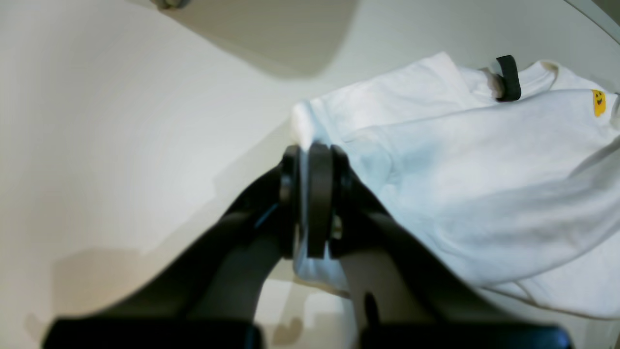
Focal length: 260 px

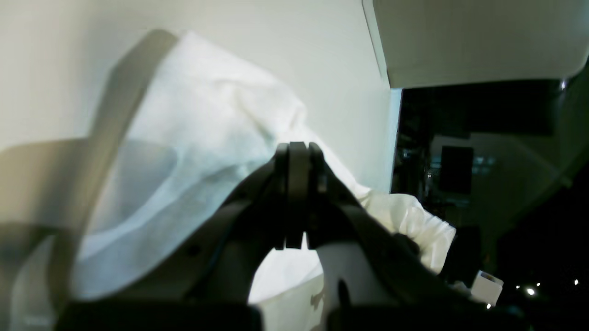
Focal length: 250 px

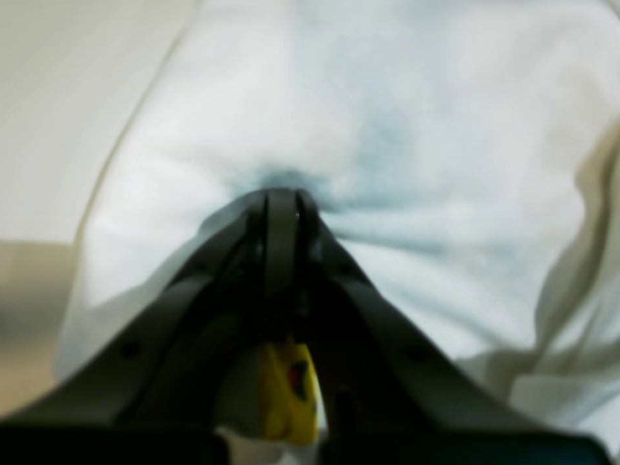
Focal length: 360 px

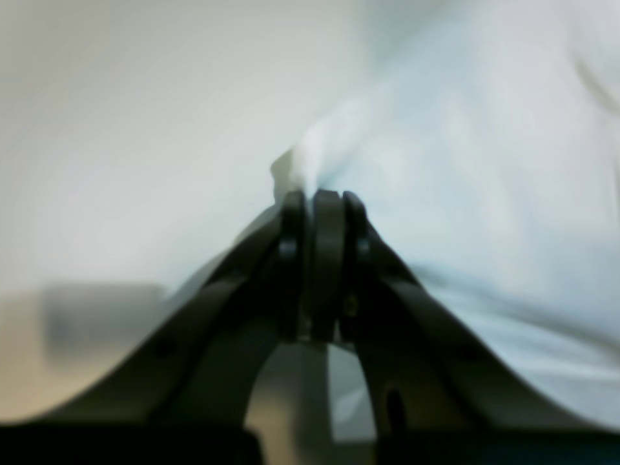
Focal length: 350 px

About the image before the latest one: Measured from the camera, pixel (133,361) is 5.8 cm away.
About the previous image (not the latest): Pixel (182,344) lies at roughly 6.8 cm from the camera.
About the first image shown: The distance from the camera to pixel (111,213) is 18.6 cm.
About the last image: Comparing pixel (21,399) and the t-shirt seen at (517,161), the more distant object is the t-shirt seen at (517,161).
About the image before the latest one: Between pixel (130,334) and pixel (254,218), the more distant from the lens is pixel (254,218).
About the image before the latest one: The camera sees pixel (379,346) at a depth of 6.5 cm.
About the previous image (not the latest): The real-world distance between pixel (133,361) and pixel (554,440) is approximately 6.0 cm.
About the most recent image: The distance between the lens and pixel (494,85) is 13.6 cm.
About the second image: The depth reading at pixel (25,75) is 10.2 cm.
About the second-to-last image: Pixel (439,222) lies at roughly 15.6 cm from the camera.
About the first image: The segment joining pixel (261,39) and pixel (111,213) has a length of 19.2 cm.
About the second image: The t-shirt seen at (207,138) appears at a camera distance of 17.2 cm.
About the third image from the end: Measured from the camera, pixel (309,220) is 10.0 cm away.
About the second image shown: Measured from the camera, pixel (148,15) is 14.1 cm away.
